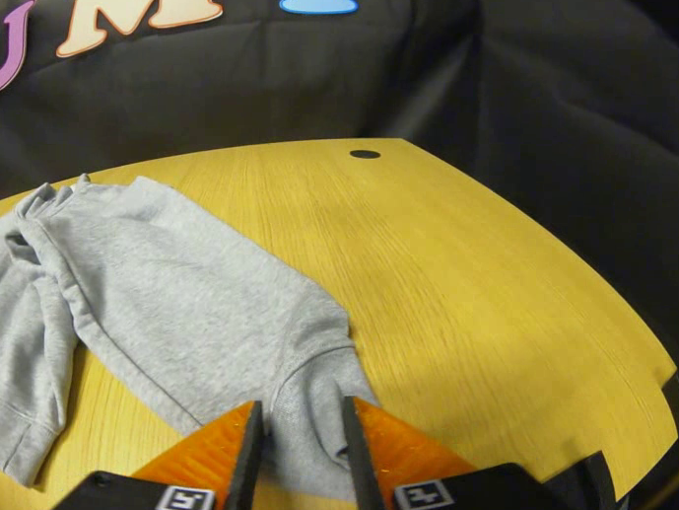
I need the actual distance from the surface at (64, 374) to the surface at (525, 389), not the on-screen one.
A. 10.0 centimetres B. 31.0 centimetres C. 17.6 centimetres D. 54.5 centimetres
B
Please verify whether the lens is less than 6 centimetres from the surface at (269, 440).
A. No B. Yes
A
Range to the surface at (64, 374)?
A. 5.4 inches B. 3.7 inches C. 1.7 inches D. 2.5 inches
A
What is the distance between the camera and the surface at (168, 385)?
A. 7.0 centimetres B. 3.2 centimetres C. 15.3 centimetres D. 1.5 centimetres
C
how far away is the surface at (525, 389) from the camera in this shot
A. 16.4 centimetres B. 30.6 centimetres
A
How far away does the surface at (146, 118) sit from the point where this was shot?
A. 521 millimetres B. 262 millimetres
A
